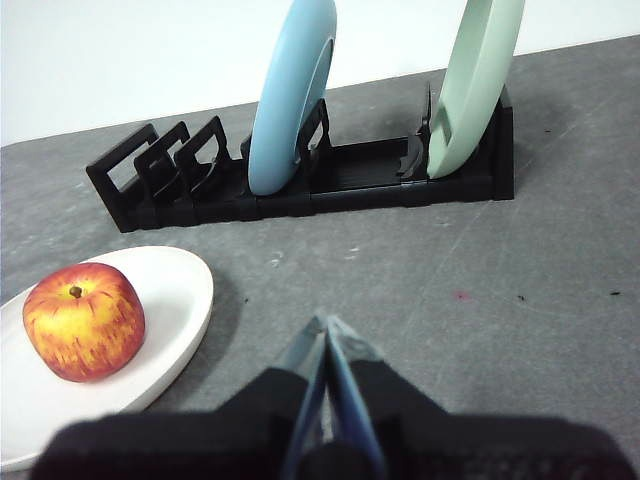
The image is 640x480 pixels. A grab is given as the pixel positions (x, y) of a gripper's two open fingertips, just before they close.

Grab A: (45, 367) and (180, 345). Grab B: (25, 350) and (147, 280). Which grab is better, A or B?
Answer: B

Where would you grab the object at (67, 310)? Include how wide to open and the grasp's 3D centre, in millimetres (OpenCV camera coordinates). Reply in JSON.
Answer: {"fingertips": [[23, 366], [151, 284]], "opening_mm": 89, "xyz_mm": [-158, 57, 302]}

